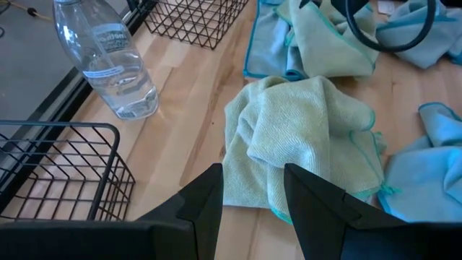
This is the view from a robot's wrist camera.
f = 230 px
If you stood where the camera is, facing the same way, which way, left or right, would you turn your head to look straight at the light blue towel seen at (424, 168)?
Right.
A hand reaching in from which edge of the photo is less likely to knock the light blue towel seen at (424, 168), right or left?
Left.
